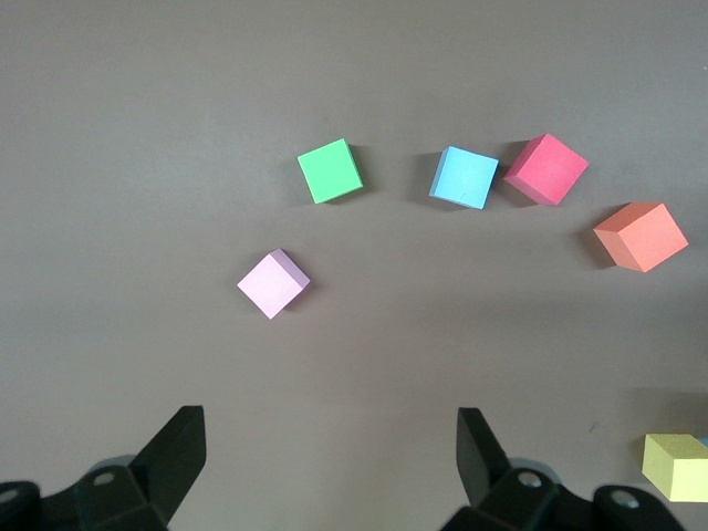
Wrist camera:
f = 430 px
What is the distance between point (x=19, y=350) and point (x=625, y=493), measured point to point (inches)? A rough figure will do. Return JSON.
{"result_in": 31}
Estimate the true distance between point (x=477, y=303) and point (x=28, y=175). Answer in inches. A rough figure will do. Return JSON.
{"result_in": 26}
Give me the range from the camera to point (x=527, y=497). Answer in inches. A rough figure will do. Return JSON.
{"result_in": 4}
